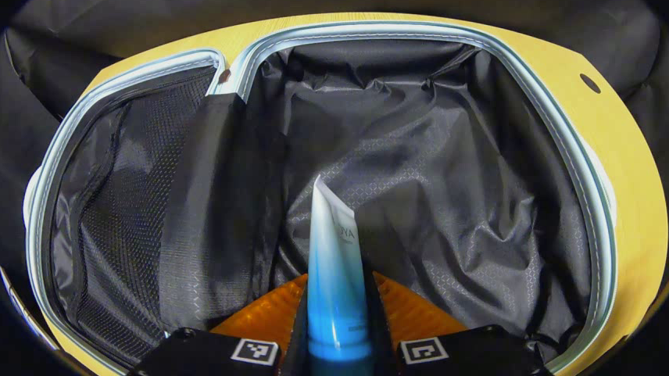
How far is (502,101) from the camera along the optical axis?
0.518 feet

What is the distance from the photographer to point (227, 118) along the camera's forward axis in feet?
0.403

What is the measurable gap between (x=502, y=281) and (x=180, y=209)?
0.196 m

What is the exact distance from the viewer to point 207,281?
9.0 centimetres

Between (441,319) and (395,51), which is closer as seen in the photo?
(441,319)

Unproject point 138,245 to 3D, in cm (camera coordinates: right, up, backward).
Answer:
(-12.8, -4.5, -12.1)

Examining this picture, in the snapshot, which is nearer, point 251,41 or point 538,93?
point 538,93

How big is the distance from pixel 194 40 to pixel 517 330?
1.828 feet

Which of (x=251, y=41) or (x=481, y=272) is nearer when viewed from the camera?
(x=481, y=272)

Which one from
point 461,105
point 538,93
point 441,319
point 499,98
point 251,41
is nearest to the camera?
point 441,319

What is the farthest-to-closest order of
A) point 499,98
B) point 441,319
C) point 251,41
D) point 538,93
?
point 251,41 → point 499,98 → point 538,93 → point 441,319

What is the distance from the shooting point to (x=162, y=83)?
0.165 m

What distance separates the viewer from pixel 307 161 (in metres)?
0.172

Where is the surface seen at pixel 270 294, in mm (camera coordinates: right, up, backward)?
(-33, -62, -113)

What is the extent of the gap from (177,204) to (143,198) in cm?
6.8

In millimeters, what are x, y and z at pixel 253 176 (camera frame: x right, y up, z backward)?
(-47, 7, -137)

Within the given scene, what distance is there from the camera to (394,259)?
14.8 cm

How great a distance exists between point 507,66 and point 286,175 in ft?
0.670

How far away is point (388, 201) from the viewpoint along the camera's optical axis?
0.162 metres

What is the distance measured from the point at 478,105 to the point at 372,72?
0.103m

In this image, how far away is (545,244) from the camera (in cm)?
12.2

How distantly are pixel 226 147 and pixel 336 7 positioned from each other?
33.1cm

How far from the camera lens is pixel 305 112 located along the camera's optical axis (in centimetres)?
19.1
